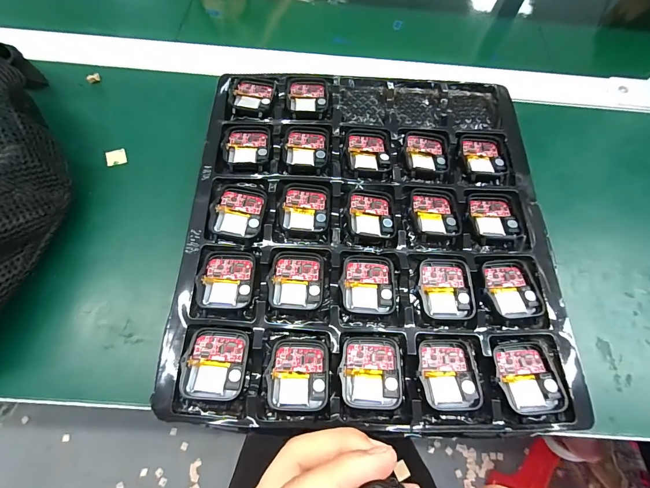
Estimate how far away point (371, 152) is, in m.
0.267
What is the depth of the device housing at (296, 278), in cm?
22.9
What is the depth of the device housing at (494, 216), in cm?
25.3
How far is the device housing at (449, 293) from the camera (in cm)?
22.8
